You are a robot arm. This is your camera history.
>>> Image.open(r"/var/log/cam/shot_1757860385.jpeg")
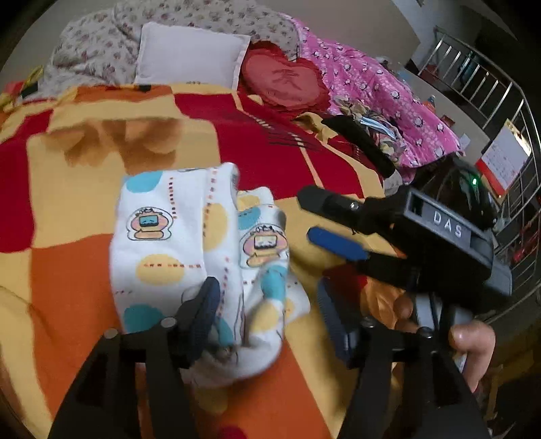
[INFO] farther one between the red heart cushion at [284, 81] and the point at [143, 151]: red heart cushion at [284, 81]
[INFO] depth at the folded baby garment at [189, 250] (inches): 4.9
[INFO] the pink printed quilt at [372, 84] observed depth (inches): 30.9
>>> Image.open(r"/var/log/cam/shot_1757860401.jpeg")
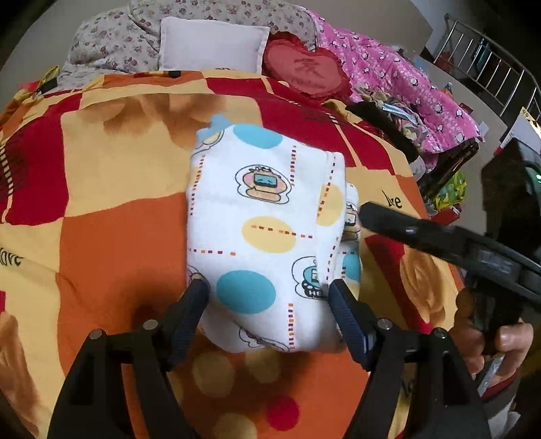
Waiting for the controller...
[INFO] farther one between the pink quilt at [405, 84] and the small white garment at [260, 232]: pink quilt
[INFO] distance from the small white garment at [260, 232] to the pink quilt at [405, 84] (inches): 43.8
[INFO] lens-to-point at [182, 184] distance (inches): 7.5
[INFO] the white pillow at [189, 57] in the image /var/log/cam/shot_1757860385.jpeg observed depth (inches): 18.0
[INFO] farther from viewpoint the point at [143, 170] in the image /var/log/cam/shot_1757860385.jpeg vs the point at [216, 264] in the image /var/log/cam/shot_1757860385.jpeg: point at [143, 170] in the image /var/log/cam/shot_1757860385.jpeg
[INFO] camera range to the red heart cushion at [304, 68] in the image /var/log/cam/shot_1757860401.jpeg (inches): 24.5
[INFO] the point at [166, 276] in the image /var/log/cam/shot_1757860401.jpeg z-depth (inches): 5.6
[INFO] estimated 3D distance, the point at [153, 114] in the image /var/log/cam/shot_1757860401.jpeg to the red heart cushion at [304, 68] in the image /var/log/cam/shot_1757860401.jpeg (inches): 28.1
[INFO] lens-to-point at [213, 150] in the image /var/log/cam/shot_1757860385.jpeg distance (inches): 8.7
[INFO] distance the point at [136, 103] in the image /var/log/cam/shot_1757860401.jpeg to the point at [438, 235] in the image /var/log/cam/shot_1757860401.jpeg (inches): 11.2
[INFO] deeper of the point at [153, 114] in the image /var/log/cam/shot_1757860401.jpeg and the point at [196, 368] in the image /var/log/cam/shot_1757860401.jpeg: point at [153, 114] in the image /var/log/cam/shot_1757860401.jpeg
